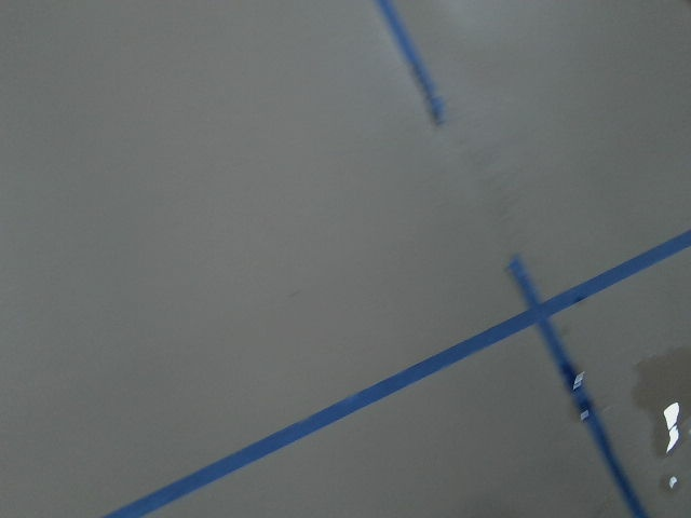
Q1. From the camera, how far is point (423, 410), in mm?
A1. 324mm.

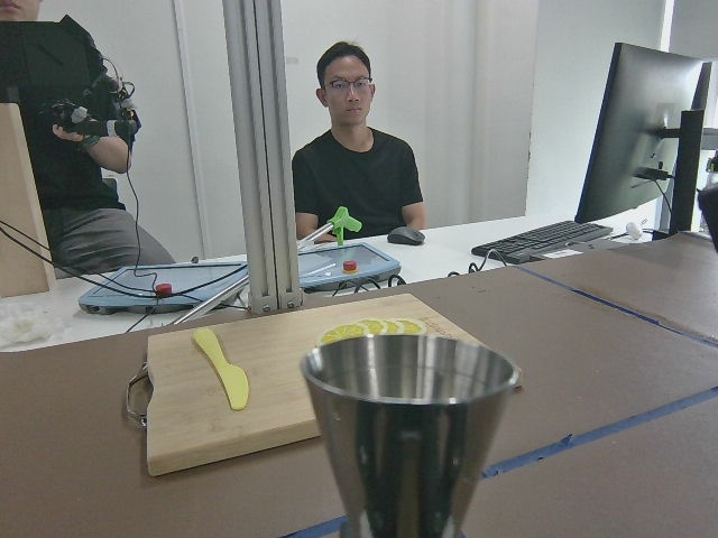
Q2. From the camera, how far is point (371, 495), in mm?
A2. 132mm.

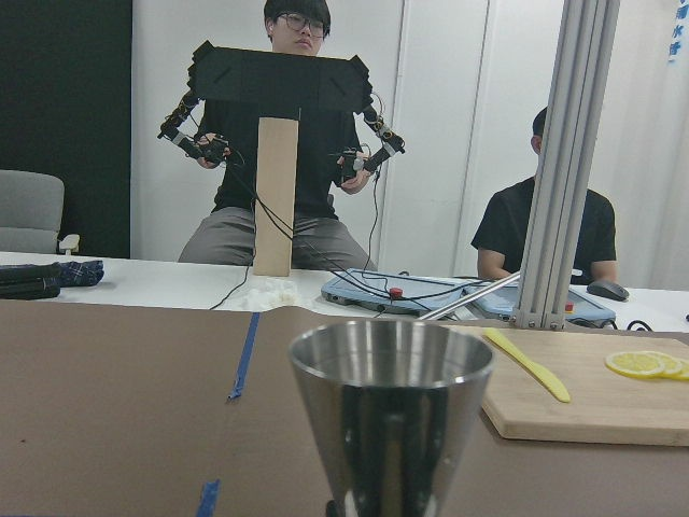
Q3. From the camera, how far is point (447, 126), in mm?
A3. 2564mm.

